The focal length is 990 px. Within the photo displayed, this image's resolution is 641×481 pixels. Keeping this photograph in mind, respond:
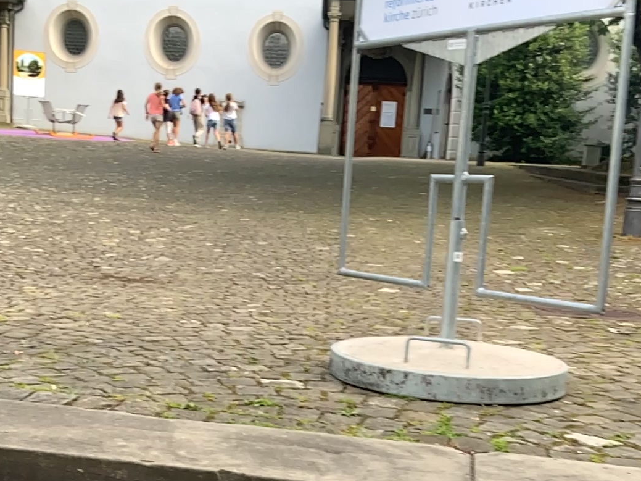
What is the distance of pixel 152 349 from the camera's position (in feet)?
10.0

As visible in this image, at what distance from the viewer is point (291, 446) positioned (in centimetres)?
194

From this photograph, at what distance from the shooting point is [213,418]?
2.18 metres

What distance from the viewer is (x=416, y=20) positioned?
2.79 m

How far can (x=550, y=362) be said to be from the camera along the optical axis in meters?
2.68

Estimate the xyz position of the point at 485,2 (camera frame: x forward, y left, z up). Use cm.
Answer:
(266, -42, 61)

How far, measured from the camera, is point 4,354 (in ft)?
9.22

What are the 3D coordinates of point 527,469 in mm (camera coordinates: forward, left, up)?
(1798, -373, -414)

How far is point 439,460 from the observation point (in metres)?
1.85

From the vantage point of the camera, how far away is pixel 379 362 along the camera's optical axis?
8.40 feet

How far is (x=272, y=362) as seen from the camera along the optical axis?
2.94 metres
